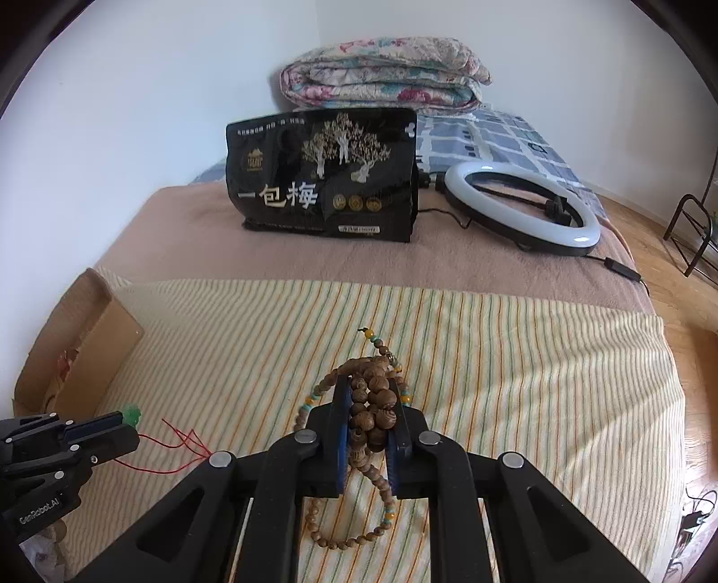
Kindly provide the distance between the spot at pixel column 254, row 336 and the black bag at column 323, row 179.
About 17.9 cm, straight-line.
Compute the depth of the spot at pixel column 254, row 336 in camera coordinates.
I'd estimate 23.4 cm.
Let me know the depth of the black bag at column 323, row 179.
That's 27.4 cm.
Along the viewing direction, how far away is the spot at pixel column 400, row 219?
I'd estimate 27.7 cm.
